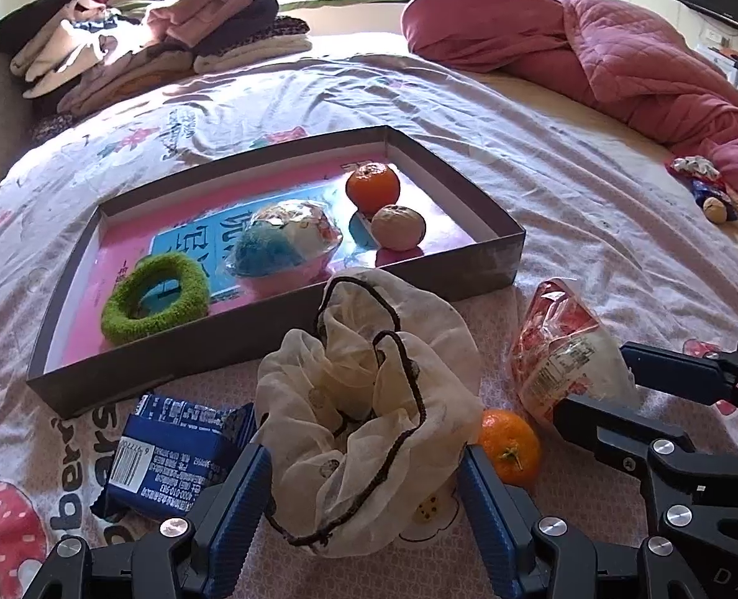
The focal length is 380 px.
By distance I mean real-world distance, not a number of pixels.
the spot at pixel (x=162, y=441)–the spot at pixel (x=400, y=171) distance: 29.1 cm
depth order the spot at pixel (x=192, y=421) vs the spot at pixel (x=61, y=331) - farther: the spot at pixel (x=61, y=331)
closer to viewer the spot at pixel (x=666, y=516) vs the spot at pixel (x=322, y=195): the spot at pixel (x=666, y=516)
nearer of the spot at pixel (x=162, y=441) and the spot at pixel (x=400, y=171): the spot at pixel (x=162, y=441)
